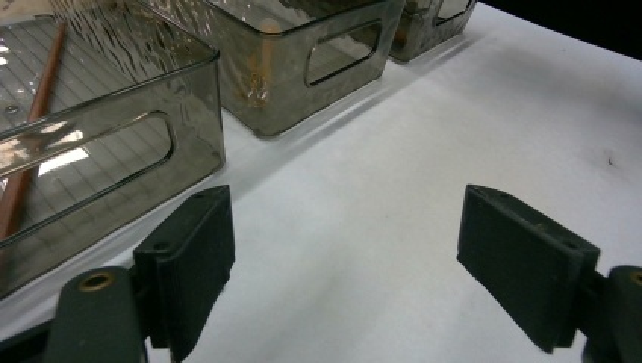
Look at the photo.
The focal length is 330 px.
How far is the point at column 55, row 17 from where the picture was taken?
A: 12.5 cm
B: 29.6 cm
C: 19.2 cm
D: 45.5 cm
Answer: B
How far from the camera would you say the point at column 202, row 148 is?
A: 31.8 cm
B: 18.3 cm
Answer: B
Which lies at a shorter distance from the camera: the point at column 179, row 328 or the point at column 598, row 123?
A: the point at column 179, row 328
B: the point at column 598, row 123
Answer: A
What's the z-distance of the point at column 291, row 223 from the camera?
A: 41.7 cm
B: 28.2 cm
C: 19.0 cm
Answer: C
